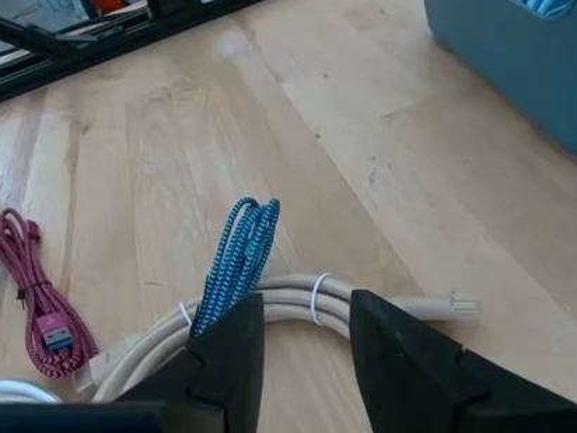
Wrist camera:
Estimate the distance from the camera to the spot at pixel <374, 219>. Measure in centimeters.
about 25.9 centimeters

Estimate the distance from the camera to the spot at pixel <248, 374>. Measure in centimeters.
about 7.4 centimeters

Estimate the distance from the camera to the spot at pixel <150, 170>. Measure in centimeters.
about 35.0 centimeters

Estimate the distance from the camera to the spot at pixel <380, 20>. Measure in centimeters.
about 44.1 centimeters

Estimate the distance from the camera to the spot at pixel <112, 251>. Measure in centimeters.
about 29.1 centimeters

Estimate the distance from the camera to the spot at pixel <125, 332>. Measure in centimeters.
about 24.1 centimeters

